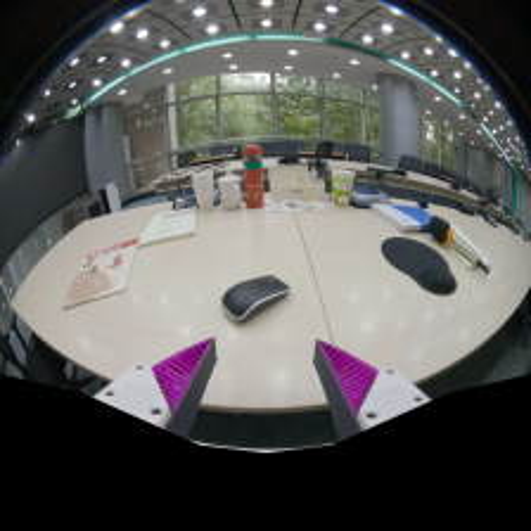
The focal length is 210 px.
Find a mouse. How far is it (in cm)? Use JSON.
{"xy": [245, 302], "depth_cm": 29.7}
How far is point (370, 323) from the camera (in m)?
0.275
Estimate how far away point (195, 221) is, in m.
0.642
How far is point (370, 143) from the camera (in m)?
4.644
